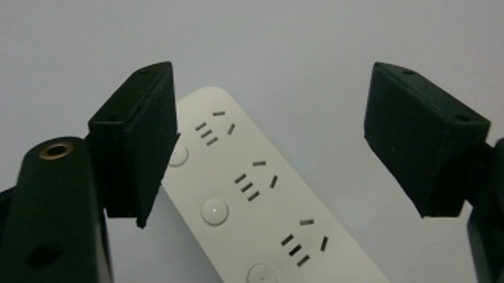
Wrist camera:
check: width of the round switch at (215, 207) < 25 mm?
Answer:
yes
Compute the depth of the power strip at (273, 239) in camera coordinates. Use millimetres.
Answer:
176 mm
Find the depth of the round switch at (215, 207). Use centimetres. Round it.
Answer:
18 cm
